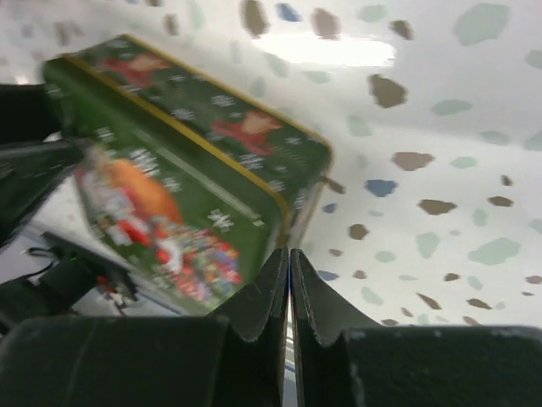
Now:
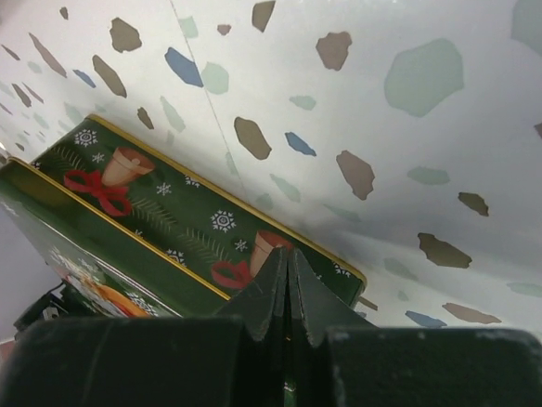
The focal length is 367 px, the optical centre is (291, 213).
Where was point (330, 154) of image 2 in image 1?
[311, 16]
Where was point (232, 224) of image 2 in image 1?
[230, 103]
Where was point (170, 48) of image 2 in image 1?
out of view
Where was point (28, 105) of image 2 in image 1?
[66, 44]
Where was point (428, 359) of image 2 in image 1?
on the gripper
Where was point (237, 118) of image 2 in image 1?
[242, 0]
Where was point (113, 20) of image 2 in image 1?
out of view
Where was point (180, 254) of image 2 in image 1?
[190, 112]
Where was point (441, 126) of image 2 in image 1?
out of view
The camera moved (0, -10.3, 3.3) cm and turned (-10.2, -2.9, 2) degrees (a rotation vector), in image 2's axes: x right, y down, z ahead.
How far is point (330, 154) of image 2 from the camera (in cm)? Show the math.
Same point in image 1: (311, 16)
Lens distortion: small
Corrected for the turn = (311, 16) rotated by (10.2, 2.9, -2) degrees = (324, -80)
Shift in y = -80 - 154 = -234 px
Pixels from centre = -80 - 213 = -293 px
Depth = (focal length * move down - pixels from centre * move ahead) / shift = (367 * (-10.3) - (-293) * 3.3) / (-234) = (-3780.1 - (-966.9)) / (-234) = -2813.2 / (-234) = 12.0 cm
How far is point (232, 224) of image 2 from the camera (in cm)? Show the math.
Same point in image 1: (230, 103)
Lens distortion: small
Corrected for the turn = (230, 103) rotated by (10.2, 2.9, -2) degrees = (240, 30)
Shift in y = 30 - 224 = -194 px
Pixels from centre = 30 - 213 = -183 px
Depth = (focal length * move down - pixels from centre * move ahead) / shift = (367 * (-10.3) - (-183) * 3.3) / (-194) = (-3780.1 - (-603.9)) / (-194) = -3176.2 / (-194) = 16.4 cm
